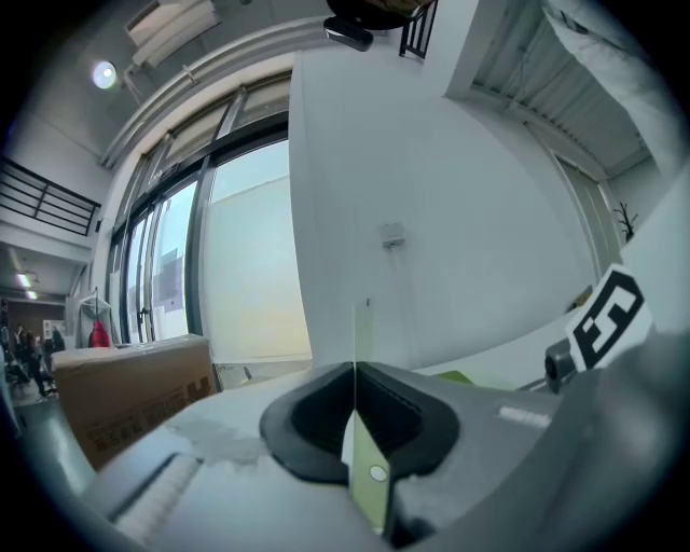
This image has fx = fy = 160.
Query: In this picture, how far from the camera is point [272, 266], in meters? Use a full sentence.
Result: The depth of point [272, 266] is 0.932m.
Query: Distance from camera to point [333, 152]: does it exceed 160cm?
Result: No
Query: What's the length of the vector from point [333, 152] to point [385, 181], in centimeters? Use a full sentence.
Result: The distance of point [333, 152] from point [385, 181] is about 29.8cm.
